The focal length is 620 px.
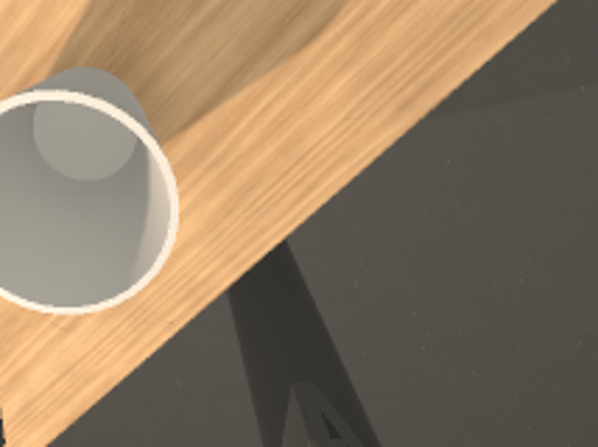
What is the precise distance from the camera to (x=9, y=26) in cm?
26.5

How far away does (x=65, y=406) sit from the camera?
34.9cm

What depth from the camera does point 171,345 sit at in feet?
4.759

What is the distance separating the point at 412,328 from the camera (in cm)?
157.1

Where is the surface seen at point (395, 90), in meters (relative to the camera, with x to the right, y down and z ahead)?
(0.039, -0.058, 0.319)

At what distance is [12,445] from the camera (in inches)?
13.88

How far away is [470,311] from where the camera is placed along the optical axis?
158.4 cm

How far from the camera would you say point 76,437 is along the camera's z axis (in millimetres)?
1503

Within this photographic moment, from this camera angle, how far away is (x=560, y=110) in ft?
4.673
